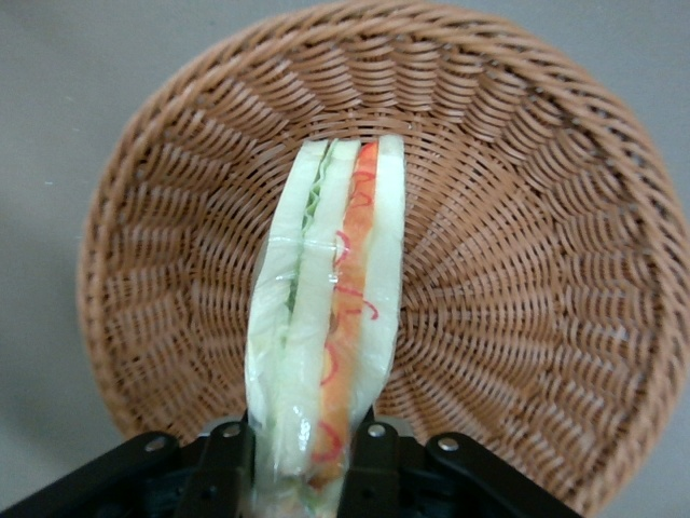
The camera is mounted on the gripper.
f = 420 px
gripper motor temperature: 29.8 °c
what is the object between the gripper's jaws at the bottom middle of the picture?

a wrapped sandwich

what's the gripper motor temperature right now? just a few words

29.8 °c

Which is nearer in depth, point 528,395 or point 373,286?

point 373,286

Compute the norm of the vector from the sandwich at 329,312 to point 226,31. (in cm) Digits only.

17.9

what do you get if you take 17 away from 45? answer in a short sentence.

45 minus 17 is 28.

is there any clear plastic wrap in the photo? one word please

yes

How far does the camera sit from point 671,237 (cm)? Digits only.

17.7

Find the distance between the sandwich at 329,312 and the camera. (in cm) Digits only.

14.4

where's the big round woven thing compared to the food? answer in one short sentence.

the woven basket is underneath the sandwich.

